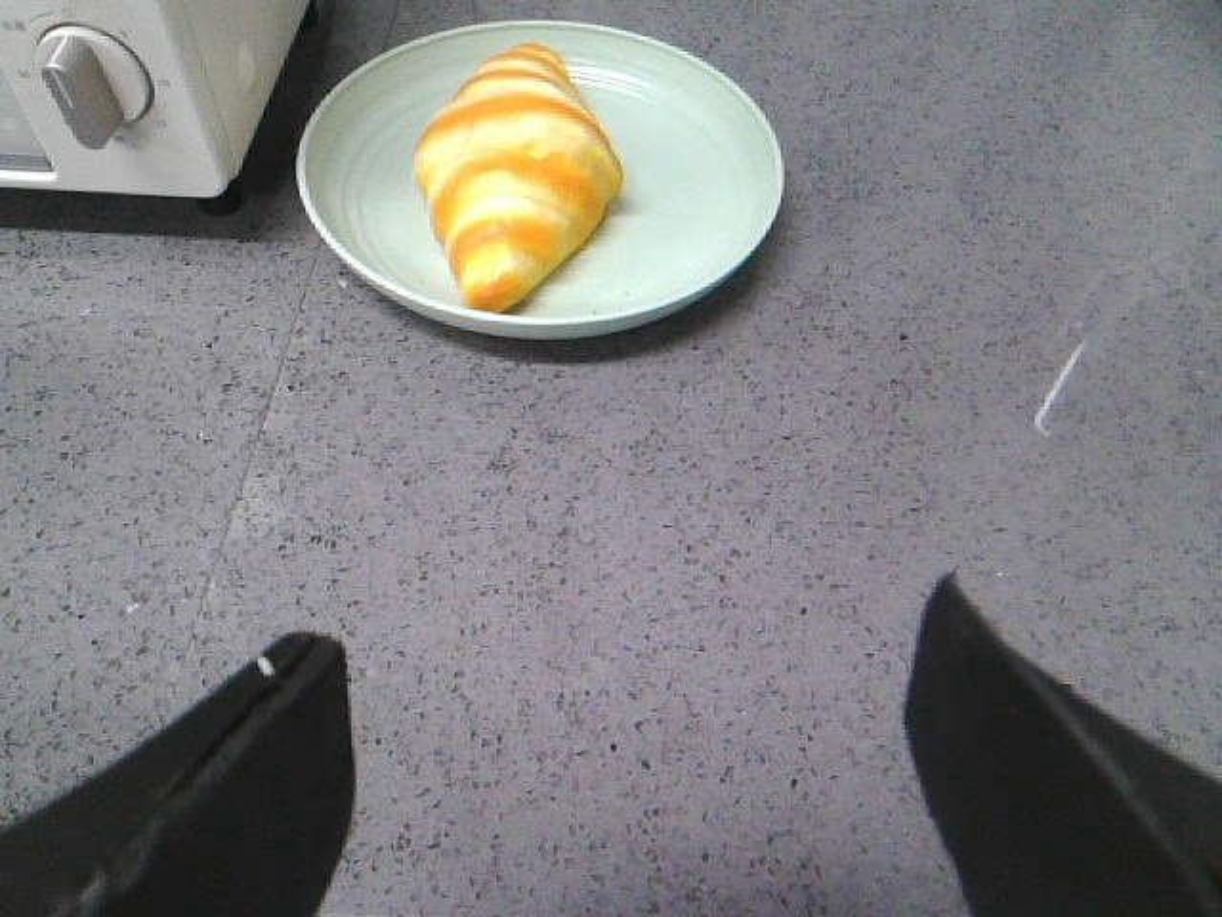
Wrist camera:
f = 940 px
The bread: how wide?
76 millimeters
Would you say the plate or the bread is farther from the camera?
The plate
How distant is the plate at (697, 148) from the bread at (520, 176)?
104 millimeters
